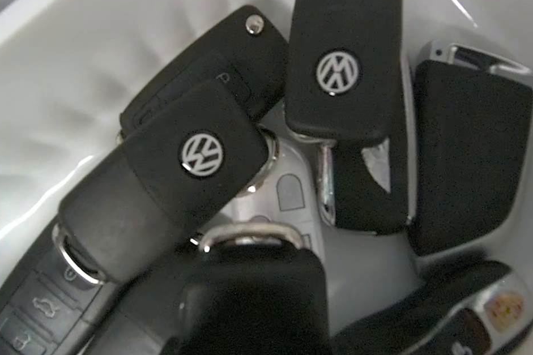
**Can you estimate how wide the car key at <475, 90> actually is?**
Best guess: 3.5 cm.

